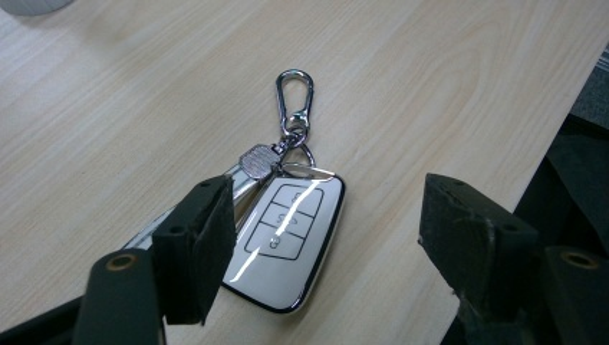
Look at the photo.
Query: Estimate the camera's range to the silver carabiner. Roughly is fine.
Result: 17 cm.
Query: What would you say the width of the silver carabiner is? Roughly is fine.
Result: 2 cm.
